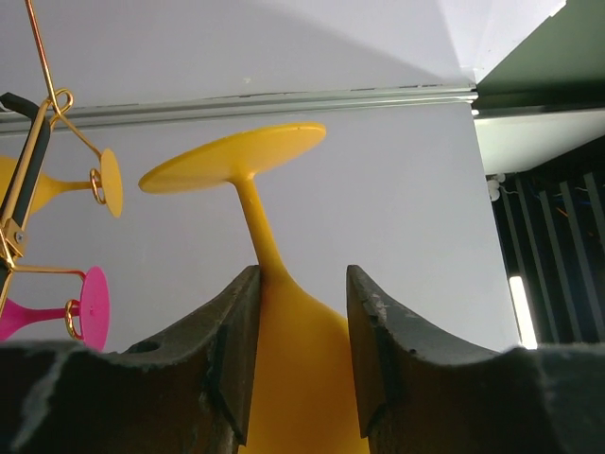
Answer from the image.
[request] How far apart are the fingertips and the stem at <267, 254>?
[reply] Around 1.7 centimetres
